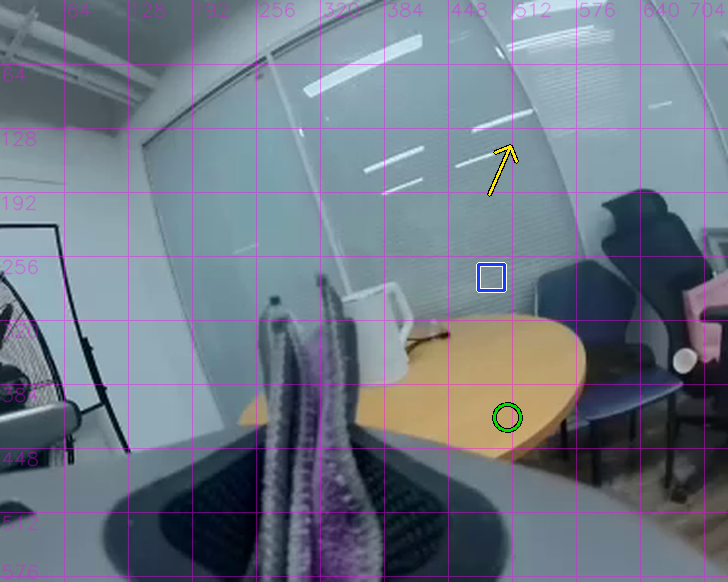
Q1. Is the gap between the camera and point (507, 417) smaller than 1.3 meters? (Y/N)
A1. Y

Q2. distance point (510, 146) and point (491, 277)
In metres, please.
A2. About 0.59 meters apart.

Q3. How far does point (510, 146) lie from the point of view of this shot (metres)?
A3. Approximately 1.20 meters.

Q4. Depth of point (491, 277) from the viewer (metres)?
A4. I'd say 1.30 meters.

